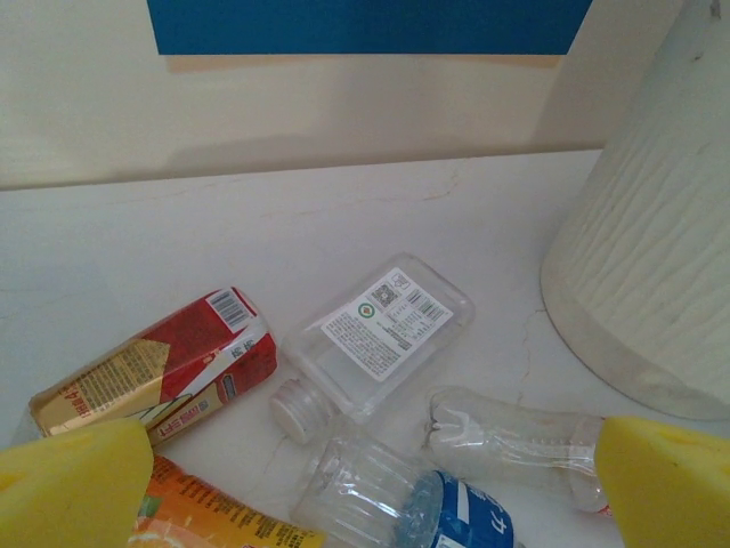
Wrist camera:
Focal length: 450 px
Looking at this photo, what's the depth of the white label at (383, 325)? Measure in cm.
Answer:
33
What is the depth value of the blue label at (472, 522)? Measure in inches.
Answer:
10
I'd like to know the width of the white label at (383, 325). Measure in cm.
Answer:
6
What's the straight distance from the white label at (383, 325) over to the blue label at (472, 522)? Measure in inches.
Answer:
5
